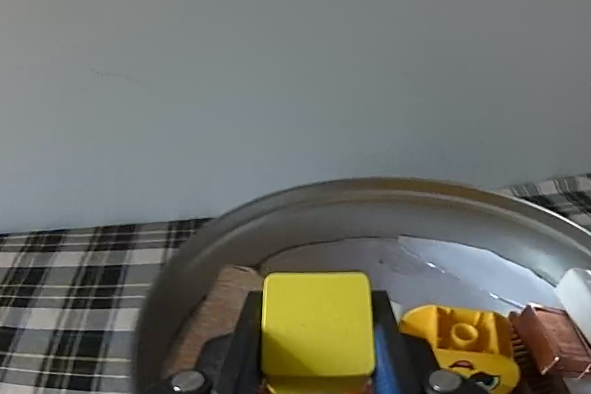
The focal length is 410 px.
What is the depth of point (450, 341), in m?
0.175
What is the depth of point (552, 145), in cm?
41.2
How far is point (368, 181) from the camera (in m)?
0.273
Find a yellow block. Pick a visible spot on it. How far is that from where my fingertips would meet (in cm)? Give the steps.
Where the fingertips would meet: at (315, 308), depth ~ 13.1 cm
Yellow block: at (318, 346), depth ~ 9.6 cm
Ahead = object depth - fingertip depth = 9.6 - 13.1 = -3.5 cm
Right of the fingertips ~ 0.1 cm
Down from the fingertips ~ 0.1 cm
Distance = sqrt(ahead**2 + right**2 + down**2) = sqrt((-3.5)**2 + 0.1**2 + 0.1**2) = 3.5 cm
